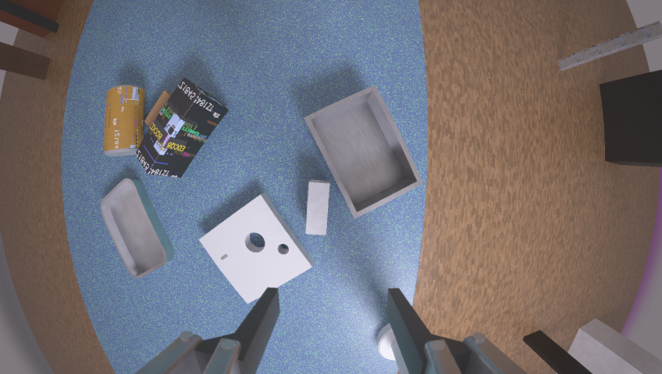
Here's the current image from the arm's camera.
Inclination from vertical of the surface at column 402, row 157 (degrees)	1
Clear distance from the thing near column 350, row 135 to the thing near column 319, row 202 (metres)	0.007
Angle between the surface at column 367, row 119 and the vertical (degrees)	90
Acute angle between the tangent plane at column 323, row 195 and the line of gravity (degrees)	90
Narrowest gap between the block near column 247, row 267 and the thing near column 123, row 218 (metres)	0.075
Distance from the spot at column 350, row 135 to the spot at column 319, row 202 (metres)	0.106
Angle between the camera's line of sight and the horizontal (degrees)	85
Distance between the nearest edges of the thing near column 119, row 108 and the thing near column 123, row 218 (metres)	0.041
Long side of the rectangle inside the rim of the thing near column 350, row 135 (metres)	0.126
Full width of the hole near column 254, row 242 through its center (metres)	0.031
